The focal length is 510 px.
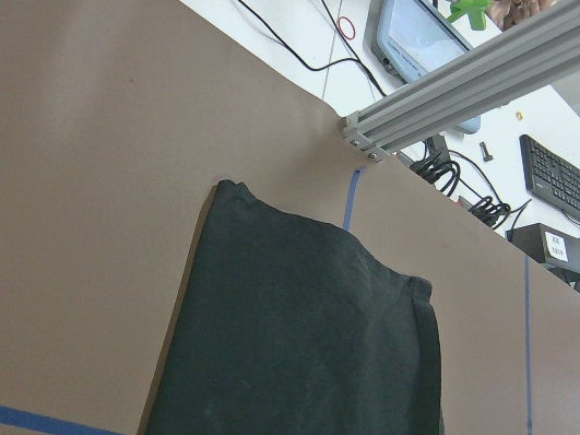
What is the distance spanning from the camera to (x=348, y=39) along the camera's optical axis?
0.863 meters

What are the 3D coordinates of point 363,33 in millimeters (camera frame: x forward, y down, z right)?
(897, -323, 128)

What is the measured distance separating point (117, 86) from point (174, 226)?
132 millimetres

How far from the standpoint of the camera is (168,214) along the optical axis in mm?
442

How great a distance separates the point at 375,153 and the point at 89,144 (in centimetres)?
34.4

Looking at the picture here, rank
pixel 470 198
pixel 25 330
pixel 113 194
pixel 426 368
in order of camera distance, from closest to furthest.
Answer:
pixel 25 330
pixel 113 194
pixel 426 368
pixel 470 198

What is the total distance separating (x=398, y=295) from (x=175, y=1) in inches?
15.97

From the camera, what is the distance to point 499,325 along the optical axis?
2.434 feet

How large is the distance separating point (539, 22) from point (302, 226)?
285mm

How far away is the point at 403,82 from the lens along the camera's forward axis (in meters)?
0.935

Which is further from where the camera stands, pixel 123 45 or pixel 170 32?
pixel 170 32

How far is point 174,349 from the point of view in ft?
1.353

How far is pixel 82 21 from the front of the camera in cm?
43.6

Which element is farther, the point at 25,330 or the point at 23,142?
the point at 23,142

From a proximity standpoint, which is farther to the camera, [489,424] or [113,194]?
[489,424]

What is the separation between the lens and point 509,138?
1159 millimetres

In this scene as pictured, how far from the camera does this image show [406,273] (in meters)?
0.635

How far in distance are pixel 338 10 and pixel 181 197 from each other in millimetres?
559

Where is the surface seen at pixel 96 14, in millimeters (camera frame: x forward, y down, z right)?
(448, -180, -171)

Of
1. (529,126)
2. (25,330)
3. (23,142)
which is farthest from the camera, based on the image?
(529,126)

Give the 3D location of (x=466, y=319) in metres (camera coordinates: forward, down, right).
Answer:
(0.691, 0.138, 0.239)

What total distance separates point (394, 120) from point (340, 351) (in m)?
0.260

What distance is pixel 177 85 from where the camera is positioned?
1.587ft
